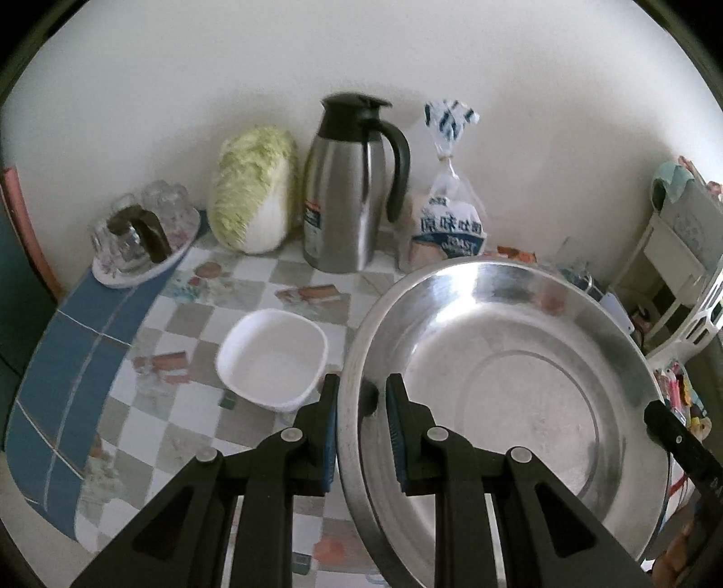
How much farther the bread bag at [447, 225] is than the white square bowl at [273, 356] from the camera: 54 mm.
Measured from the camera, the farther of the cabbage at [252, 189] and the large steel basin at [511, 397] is the cabbage.
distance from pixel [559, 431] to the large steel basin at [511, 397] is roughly 41 mm
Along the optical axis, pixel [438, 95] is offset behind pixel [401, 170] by 50 mm.
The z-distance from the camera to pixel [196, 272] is 412 mm.
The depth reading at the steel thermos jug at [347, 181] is 348 mm.
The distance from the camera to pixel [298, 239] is 505 mm.
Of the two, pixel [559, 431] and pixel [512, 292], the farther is pixel [512, 292].
